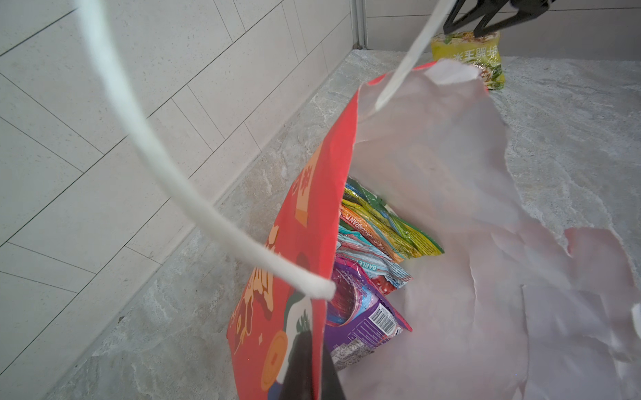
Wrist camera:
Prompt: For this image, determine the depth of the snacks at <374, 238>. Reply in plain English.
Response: Approximately 31.4 cm.

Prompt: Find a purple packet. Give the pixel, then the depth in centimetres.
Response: <363, 324>, 26.0 cm

